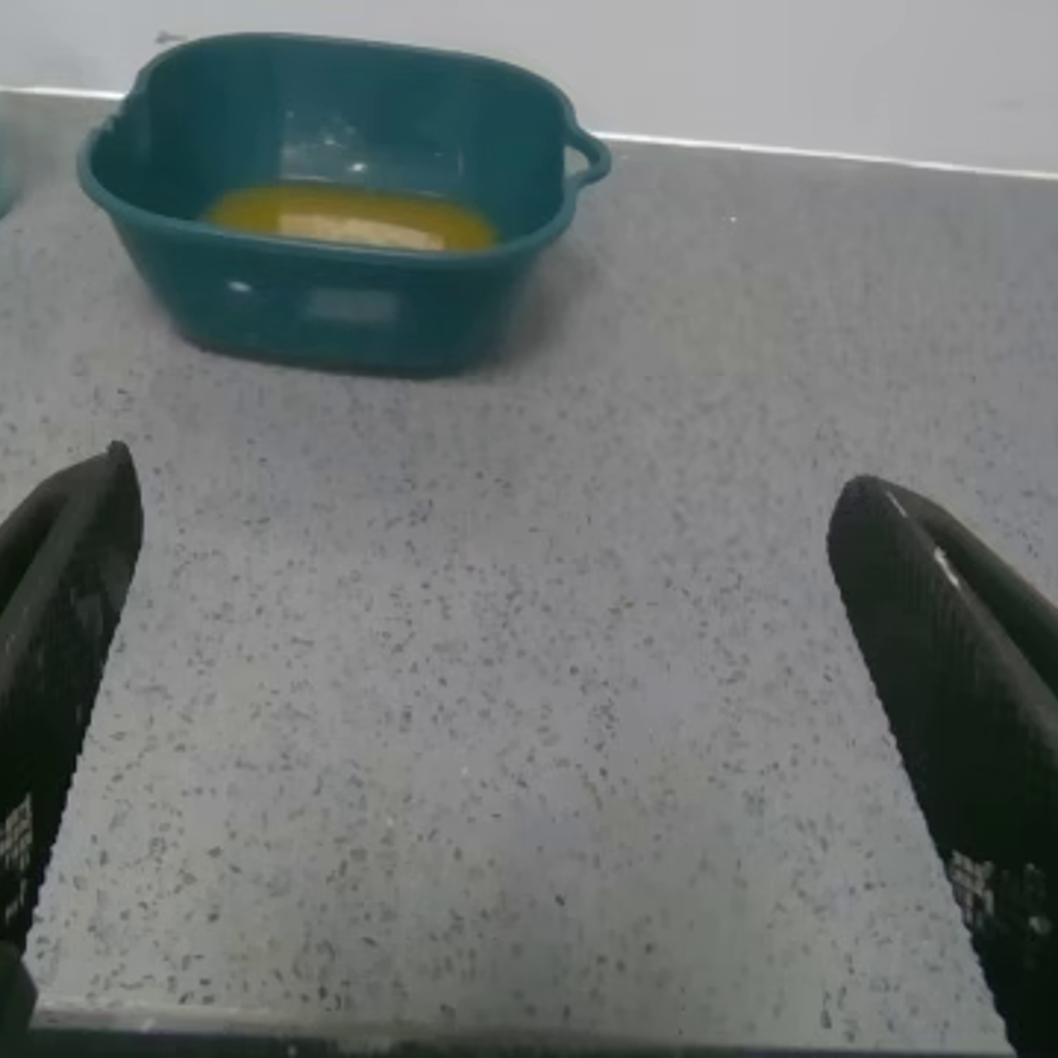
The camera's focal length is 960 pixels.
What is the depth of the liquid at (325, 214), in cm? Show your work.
Real size ≈ 14.9 cm
Edge pixels: (217, 204), (492, 230)
Apparent size = √((492 − 217)² + (230 − 204)²) = 276 px
Depth = focal length × real size / apparent size = 960 × 14.9 / 276 = 51.8 cm
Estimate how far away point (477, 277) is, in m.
0.37
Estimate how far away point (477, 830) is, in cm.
28.4
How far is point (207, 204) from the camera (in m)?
0.51
